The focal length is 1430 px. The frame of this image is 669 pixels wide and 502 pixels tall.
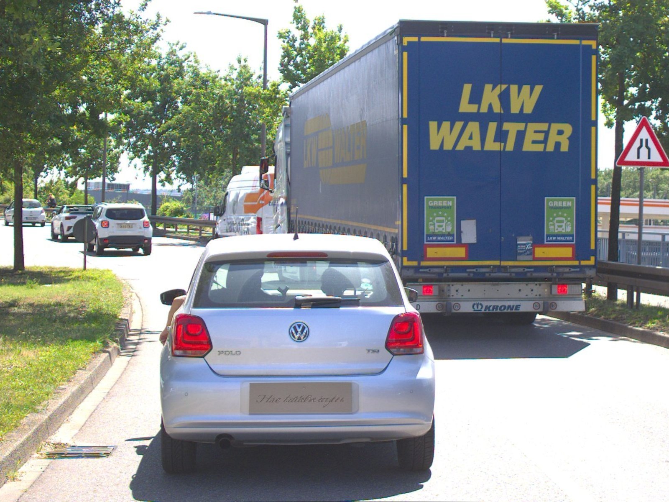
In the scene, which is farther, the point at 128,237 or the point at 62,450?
the point at 128,237

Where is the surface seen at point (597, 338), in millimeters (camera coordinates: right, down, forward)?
(3427, 1134, 18628)

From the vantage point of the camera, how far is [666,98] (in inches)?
863

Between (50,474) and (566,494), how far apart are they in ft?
10.3

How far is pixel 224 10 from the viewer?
53.1 m

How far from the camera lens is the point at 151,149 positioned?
72598 mm

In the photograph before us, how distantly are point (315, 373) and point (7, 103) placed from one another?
13.7 m

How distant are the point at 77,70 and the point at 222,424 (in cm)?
1402

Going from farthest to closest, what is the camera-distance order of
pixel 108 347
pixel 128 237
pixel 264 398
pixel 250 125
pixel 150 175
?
pixel 150 175
pixel 250 125
pixel 128 237
pixel 108 347
pixel 264 398

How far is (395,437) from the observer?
26.6ft

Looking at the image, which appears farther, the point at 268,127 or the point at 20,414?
the point at 268,127

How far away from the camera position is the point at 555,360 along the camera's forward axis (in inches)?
623

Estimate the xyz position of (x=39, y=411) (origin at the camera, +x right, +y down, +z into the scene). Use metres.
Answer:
(-2.14, 1.16, 10.43)

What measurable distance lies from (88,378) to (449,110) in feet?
22.4

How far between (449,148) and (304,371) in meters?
10.0

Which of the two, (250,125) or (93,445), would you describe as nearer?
(93,445)

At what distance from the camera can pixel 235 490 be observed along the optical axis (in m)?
8.29

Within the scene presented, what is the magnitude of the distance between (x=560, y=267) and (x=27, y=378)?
790cm

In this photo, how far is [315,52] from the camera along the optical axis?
46862 millimetres

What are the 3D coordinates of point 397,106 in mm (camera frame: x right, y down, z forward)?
(814, -1863, 18628)

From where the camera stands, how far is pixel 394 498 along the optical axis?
800 cm

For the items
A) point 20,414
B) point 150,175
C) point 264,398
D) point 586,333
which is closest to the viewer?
point 264,398

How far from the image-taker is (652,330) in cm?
1848
